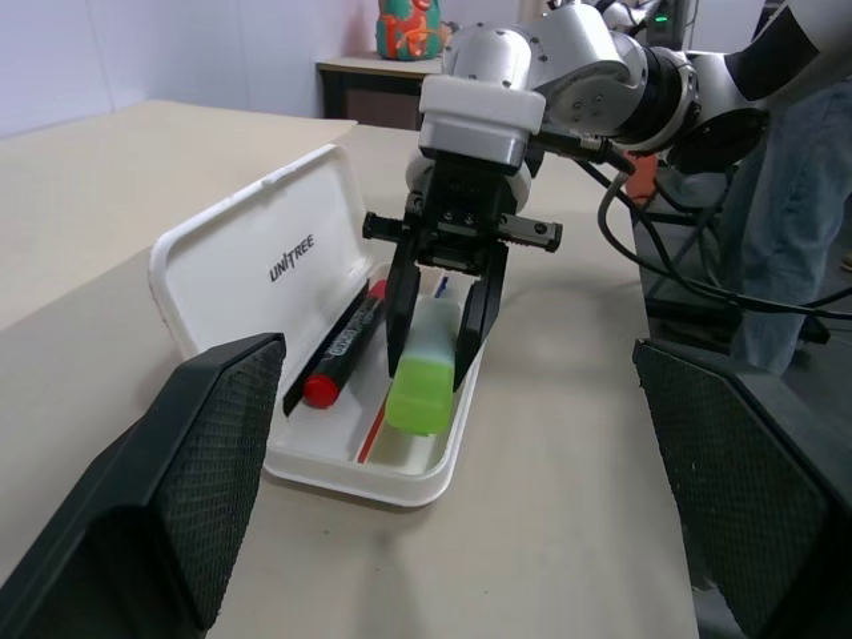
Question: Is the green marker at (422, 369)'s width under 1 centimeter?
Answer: No.

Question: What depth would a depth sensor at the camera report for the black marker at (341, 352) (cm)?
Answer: About 25.2 centimeters.

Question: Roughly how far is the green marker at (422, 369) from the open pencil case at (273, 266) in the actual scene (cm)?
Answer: About 8.3 centimeters.

